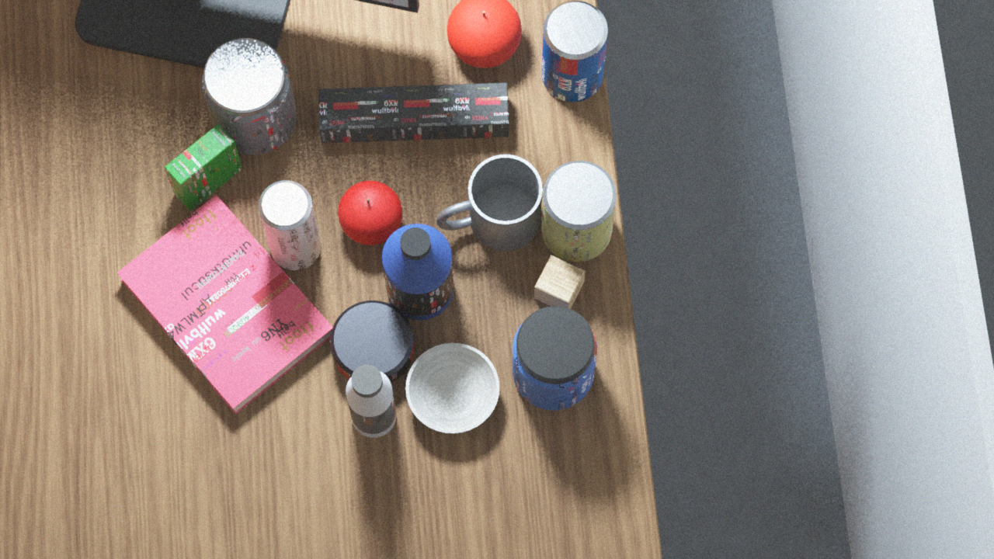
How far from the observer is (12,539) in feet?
7.858

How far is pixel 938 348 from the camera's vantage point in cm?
244.0

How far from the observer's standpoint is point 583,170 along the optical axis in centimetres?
240.0

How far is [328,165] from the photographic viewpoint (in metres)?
2.520

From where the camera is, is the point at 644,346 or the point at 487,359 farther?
the point at 644,346

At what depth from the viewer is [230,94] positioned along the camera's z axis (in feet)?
7.936

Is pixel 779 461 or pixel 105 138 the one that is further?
pixel 779 461

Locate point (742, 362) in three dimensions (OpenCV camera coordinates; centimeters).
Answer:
(32.8, 11.1, 317.8)

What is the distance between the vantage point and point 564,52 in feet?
7.964

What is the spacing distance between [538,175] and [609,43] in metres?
0.933

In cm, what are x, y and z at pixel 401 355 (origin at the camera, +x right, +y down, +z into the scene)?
(-9.6, 7.8, 241.7)

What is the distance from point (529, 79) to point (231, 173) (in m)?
0.333

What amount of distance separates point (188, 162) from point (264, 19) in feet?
0.702

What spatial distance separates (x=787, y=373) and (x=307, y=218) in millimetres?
1011

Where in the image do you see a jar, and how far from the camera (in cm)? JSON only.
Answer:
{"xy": [250, 95], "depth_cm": 241.9}

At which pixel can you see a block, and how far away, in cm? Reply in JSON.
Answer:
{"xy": [559, 283], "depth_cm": 243.7}

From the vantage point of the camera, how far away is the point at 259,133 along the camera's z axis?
2465 millimetres

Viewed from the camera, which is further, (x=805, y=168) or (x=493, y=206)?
(x=805, y=168)

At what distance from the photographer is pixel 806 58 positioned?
121.89 inches
